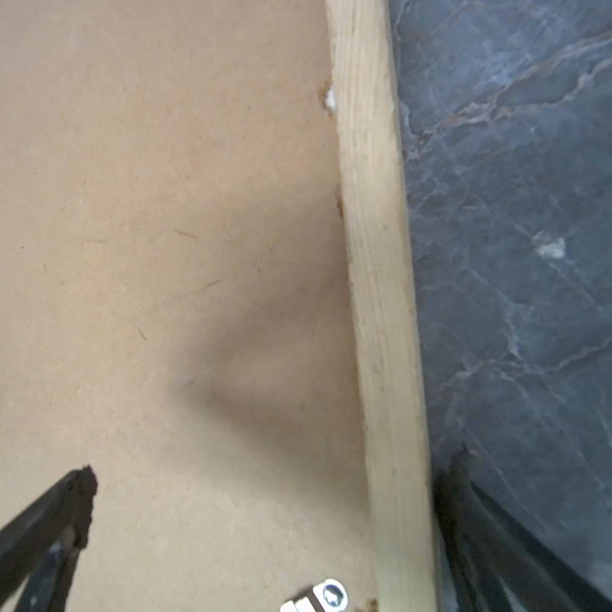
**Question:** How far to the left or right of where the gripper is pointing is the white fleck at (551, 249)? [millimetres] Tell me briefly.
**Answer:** Looks like 73 mm to the right.

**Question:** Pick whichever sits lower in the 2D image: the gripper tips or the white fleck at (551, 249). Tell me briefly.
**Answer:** The gripper tips are lower in the 2D image.

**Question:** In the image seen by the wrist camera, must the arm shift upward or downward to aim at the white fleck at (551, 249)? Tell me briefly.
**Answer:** Up, toward the white fleck at (551, 249).

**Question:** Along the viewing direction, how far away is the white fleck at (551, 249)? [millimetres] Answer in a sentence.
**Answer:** It's 86 mm away.

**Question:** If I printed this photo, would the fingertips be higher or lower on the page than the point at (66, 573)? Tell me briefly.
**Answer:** The fingertips are higher in the photo.

